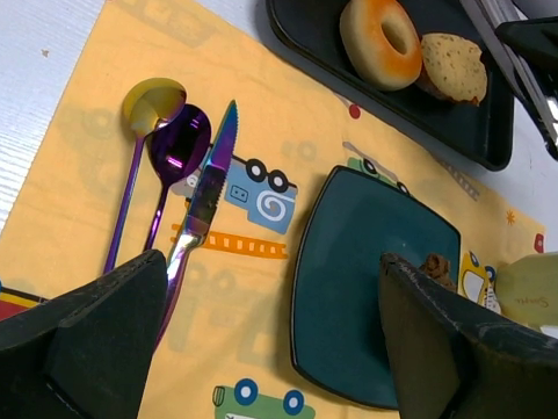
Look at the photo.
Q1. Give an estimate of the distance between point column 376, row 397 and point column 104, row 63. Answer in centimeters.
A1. 32.4

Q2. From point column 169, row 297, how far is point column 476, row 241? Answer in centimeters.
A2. 34.9

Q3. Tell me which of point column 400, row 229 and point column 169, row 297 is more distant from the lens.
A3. point column 400, row 229

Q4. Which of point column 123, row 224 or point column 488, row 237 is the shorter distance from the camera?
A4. point column 123, row 224

